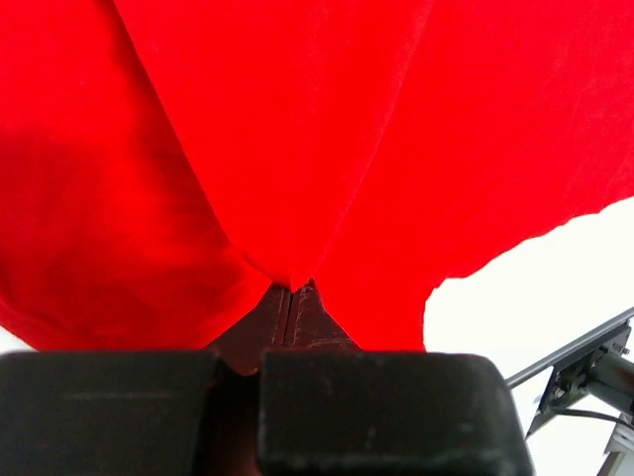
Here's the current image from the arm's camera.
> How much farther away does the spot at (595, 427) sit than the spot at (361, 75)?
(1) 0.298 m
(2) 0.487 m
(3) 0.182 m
2
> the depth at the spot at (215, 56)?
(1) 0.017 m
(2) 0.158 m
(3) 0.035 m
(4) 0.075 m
2
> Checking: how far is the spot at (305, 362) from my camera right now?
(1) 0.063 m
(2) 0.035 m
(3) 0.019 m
2
